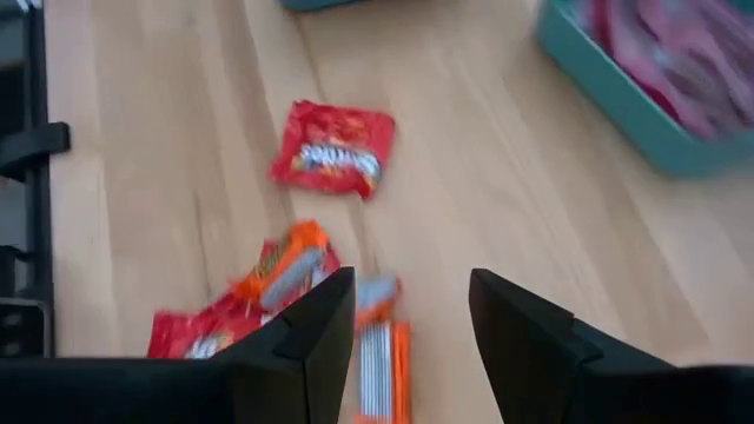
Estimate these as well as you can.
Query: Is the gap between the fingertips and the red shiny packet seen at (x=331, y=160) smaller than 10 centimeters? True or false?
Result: false
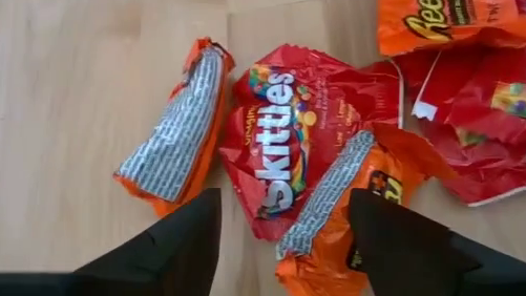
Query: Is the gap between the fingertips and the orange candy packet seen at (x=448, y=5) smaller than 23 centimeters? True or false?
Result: true
